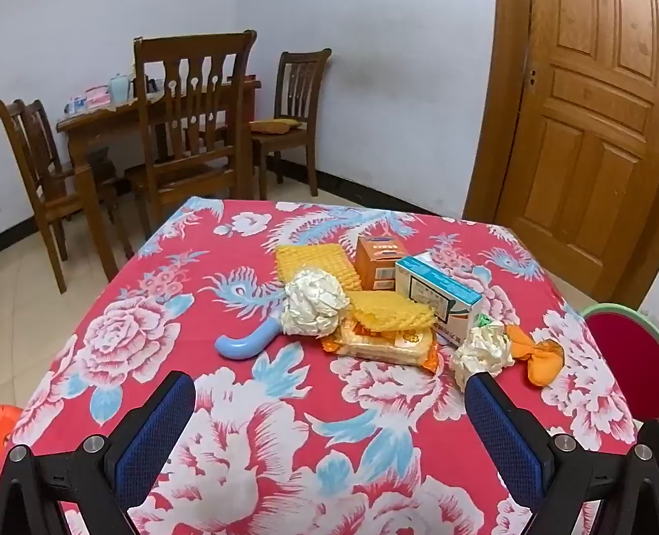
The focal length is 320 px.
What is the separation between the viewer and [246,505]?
15.2cm

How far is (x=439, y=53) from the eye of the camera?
46.69 inches

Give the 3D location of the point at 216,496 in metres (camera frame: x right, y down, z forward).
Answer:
(-0.071, 0.141, 0.154)

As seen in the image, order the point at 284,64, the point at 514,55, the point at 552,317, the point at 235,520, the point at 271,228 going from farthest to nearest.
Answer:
the point at 284,64 > the point at 514,55 > the point at 271,228 > the point at 552,317 > the point at 235,520

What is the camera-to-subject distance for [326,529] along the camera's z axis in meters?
0.143

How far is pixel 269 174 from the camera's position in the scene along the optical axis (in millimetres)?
2279

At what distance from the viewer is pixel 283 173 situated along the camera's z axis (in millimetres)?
2236

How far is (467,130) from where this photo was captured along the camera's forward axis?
1.269 m

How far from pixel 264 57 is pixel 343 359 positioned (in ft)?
7.791

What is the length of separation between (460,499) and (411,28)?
1717 mm

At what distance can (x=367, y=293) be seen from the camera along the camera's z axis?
29.2 centimetres

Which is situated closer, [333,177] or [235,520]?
[235,520]

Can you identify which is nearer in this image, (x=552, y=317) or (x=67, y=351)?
(x=67, y=351)

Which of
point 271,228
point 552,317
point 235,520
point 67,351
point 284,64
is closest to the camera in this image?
point 235,520

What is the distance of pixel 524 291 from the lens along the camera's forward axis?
1.143 feet

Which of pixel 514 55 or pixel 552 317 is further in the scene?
pixel 514 55

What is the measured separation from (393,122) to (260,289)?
1.486 meters

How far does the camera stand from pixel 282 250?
353mm

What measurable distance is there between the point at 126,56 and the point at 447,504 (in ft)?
8.500

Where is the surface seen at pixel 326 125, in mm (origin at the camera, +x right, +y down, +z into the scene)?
(-22, -873, 1837)

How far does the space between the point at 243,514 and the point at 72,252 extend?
1.937 meters

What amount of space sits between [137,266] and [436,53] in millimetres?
1494

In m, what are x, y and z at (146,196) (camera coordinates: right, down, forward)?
(-0.668, -0.263, 1.019)
